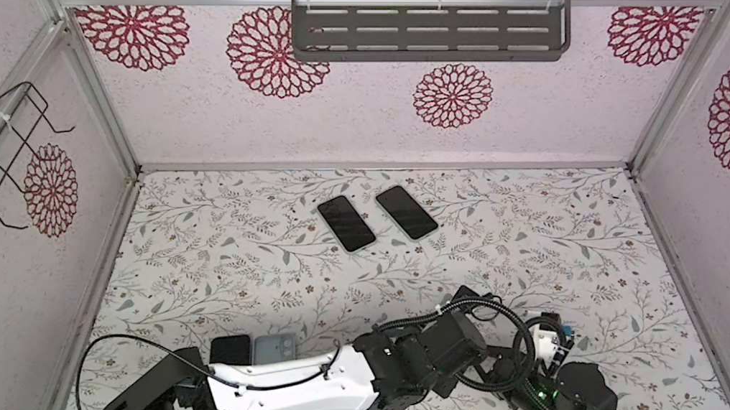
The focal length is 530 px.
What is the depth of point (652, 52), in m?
1.07
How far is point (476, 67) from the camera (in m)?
1.09
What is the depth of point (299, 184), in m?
1.21
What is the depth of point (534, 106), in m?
1.17
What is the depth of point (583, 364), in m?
0.67
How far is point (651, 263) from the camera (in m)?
1.08
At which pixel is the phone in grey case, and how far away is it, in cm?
(351, 230), 111.9 cm
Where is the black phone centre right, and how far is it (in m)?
(406, 210), 1.146 m
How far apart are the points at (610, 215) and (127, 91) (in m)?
1.06
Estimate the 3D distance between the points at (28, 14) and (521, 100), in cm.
94.8
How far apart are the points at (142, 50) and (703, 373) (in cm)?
118.7
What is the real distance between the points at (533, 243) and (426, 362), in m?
0.57
